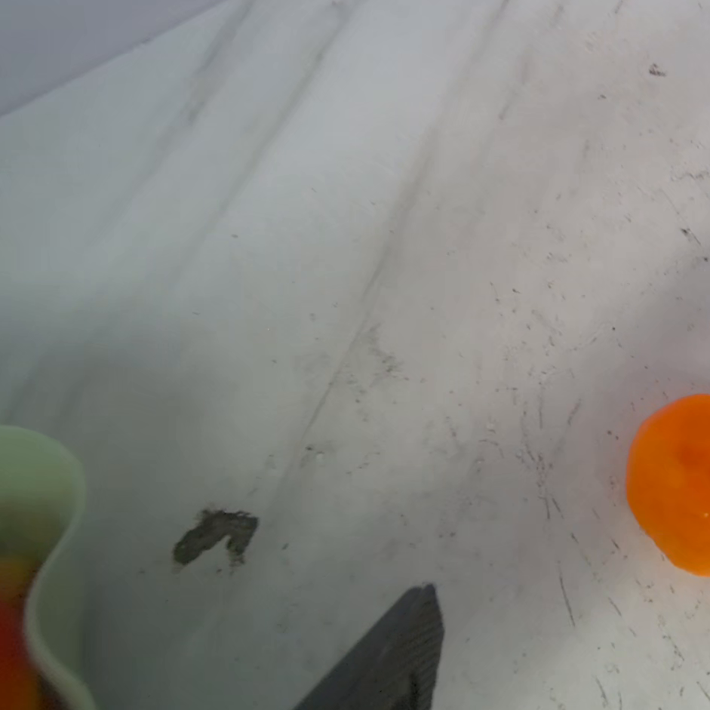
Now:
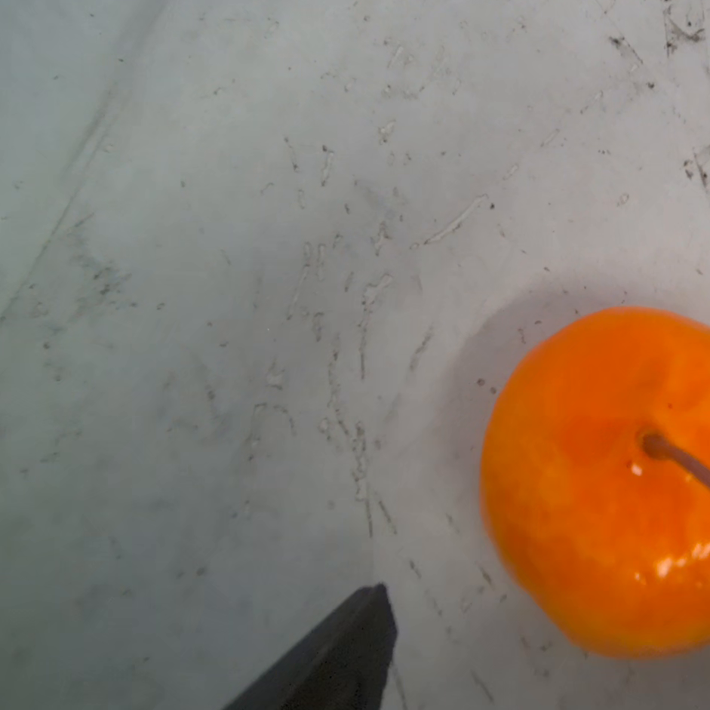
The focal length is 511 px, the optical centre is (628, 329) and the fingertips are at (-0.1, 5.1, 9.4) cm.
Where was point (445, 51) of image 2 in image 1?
[583, 233]
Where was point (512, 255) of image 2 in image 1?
[626, 358]
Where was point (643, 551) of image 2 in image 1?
out of view
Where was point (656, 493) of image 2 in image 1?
out of view
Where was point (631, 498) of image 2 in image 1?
out of view
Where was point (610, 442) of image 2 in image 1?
[703, 458]
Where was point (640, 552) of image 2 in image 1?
out of view
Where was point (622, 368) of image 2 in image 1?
[704, 423]
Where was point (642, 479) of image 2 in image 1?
out of view
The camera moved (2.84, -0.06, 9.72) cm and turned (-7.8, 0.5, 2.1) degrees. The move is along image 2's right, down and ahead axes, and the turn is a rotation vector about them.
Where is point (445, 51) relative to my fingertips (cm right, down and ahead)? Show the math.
Match in image 1: (583, 233)
Lens distortion: small
With the camera's turn undone = (583, 233) rotated by (7.8, -0.5, -2.1) degrees = (572, 160)
Shift in x = 572 - 445 = 127 px
Pixels from centre = 572 - 628 = -56 px
Depth = (focal length * move right - pixels from centre * move ahead) / shift = (511 * 2.84 - (-56) * 9.72) / 127 = (1451.24 - (-544.32)) / 127 = 1995.56 / 127 = 15.7 cm
Right of the camera ~ -5.6 cm
Down from the camera ~ -8.0 cm
From the fingertips = (right, down, depth) - fingertips = (-5.6, -8.0, 15.7) - (-0.1, 5.1, 9.4) = (-5.5, -13.1, 6.3) cm
If I closed now, would that point be between the fingertips? no
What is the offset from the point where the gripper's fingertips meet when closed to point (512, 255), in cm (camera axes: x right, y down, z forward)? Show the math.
Match in image 1: (626, 358)
Lens distortion: small
With the camera's turn undone = (626, 358) rotated by (7.8, -0.5, -2.1) degrees = (621, 288)
Shift in x = 621 - 512 = 109 px
Pixels from centre = 621 - 628 = -7 px
Depth = (focal length * move right - pixels from centre * move ahead) / shift = (511 * 2.84 - (-7) * 9.72) / 109 = (1451.24 - (-68.04)) / 109 = 1519.28 / 109 = 13.9 cm
Right of the camera = (x - centre x) * depth / focal length = (512 - 628) * 13.9 / 511 = -3.2 cm
Down from the camera = (y - centre y) * depth / focal length = (255 - 329) * 13.9 / 511 = -2.0 cm
From the fingertips = (right, down, depth) - fingertips = (-3.2, -2.0, 13.9) - (-0.1, 5.1, 9.4) = (-3.1, -7.1, 4.5) cm
If I closed now, would that point be between the fingertips? no
